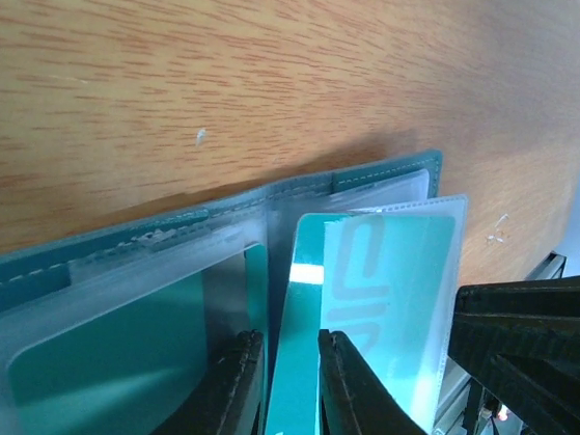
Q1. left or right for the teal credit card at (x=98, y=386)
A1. left

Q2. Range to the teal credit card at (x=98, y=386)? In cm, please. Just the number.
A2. 7.1

